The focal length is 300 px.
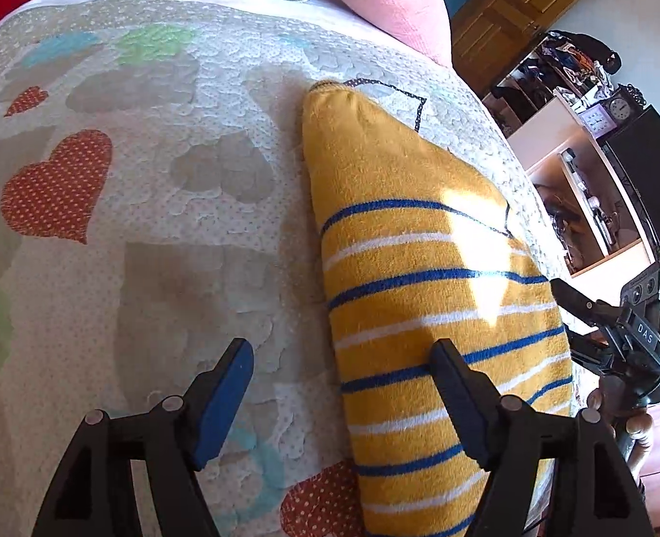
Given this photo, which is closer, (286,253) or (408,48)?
(286,253)

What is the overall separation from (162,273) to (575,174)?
1.67 meters

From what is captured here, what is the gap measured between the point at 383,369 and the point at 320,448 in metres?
0.06

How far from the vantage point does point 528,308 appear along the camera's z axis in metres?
0.15

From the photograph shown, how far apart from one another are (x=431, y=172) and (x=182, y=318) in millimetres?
170

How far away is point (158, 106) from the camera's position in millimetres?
176

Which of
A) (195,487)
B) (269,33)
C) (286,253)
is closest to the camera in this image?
(195,487)

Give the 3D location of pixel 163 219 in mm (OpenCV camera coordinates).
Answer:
(-96, -28, 149)

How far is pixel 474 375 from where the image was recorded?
8.6 centimetres

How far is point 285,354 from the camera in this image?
15.0 centimetres

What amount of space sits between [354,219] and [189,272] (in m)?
0.09

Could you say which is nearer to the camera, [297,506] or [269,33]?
[297,506]

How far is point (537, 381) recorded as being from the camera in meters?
0.14

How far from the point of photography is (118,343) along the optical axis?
0.11 metres

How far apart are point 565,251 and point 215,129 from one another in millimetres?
1594

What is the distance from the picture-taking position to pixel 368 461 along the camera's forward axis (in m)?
0.11

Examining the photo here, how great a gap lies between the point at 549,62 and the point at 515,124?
56.0cm

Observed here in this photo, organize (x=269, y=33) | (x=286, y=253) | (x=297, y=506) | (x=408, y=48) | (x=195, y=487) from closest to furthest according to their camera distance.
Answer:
(x=195, y=487)
(x=297, y=506)
(x=286, y=253)
(x=269, y=33)
(x=408, y=48)

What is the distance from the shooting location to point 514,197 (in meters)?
0.34

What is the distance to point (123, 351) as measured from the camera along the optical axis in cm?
11.4

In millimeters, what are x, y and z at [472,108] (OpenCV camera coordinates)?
(253, -286, 430)

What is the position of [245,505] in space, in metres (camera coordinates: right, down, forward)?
(-0.042, 0.114, 0.105)

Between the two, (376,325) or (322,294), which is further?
(322,294)
